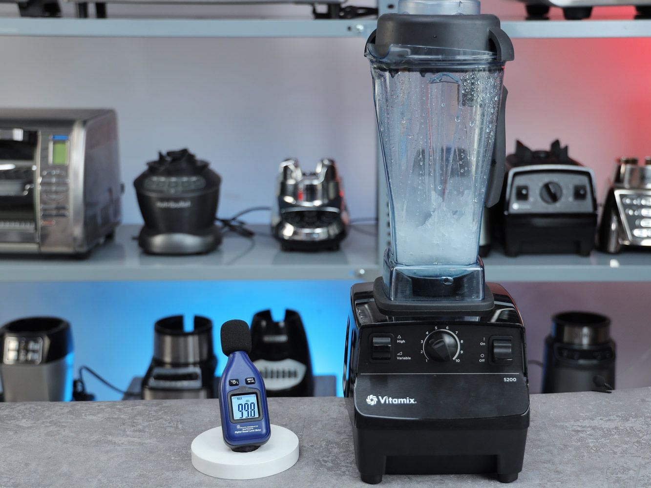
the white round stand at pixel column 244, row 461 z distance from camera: 128 centimeters
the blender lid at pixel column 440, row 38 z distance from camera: 125 centimeters
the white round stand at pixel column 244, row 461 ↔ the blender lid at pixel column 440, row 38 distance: 49 centimeters
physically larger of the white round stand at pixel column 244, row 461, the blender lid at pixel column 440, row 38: The blender lid
